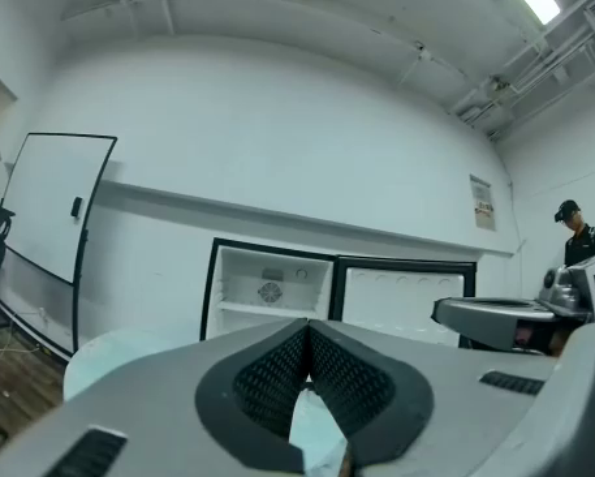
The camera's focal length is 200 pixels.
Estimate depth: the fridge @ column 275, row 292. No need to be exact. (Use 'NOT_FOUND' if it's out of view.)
approx. 0.82 metres

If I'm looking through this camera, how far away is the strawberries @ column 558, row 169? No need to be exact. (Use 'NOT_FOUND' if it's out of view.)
NOT_FOUND

